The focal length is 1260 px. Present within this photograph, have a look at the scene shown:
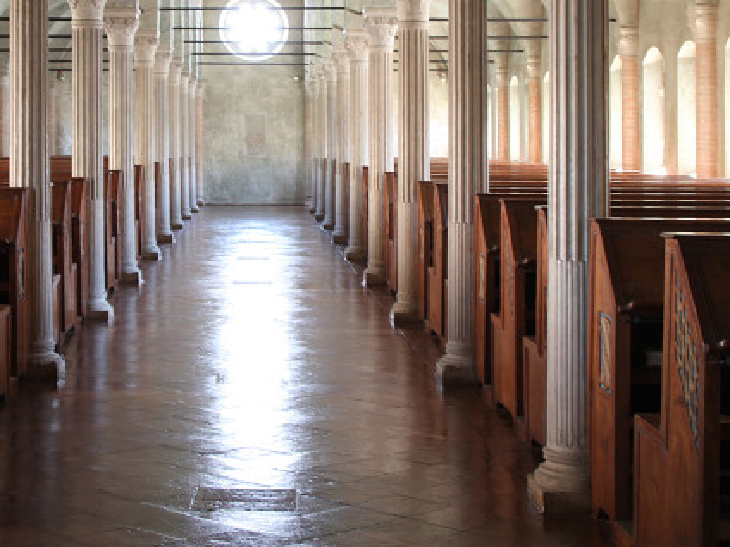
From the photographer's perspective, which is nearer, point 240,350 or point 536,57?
point 240,350

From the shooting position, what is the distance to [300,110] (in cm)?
3742

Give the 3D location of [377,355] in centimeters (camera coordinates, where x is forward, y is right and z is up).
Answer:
(1017, 9, -64)

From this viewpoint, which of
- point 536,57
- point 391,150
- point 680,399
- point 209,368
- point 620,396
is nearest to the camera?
point 680,399

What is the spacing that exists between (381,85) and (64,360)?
283 inches

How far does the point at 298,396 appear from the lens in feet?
27.7

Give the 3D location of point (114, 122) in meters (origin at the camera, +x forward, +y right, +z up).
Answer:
(14.90, -3.01, 1.81)

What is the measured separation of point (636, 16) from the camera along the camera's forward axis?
26.6 metres

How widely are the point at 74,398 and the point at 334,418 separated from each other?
6.21 ft

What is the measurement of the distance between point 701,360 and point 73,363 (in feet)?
20.5

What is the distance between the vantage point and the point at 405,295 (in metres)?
12.0

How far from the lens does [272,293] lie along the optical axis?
45.6 feet

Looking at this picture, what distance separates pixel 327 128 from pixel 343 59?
11.9 feet

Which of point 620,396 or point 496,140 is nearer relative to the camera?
point 620,396

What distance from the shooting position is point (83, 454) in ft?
22.7

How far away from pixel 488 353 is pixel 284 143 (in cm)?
2921

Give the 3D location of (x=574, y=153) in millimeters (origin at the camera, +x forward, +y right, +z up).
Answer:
(6156, 1006, 583)

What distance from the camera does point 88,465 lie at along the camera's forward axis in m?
6.68

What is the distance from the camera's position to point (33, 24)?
9348 mm

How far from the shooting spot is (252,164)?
3734 centimetres

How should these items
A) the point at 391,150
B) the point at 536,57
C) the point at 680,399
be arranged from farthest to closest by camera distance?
the point at 536,57 → the point at 391,150 → the point at 680,399

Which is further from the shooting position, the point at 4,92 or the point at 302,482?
the point at 4,92

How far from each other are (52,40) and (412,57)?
74.8 ft
